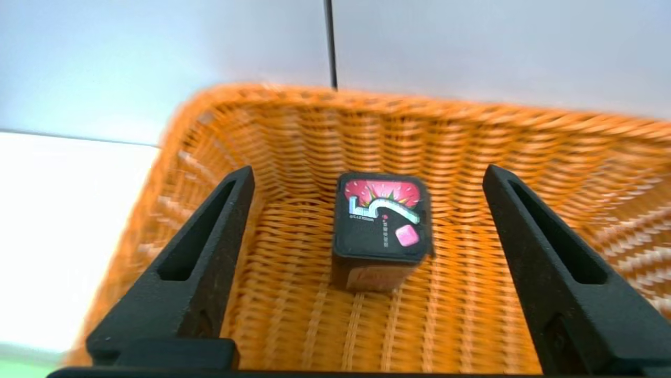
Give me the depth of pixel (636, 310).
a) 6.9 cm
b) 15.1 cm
a)
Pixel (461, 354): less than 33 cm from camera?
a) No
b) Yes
b)
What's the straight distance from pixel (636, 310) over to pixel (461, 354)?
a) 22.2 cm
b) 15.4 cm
b)
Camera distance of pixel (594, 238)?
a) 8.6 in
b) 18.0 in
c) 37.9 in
a)
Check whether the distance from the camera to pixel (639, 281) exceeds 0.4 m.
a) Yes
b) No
b)
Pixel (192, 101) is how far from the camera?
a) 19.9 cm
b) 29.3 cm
a)
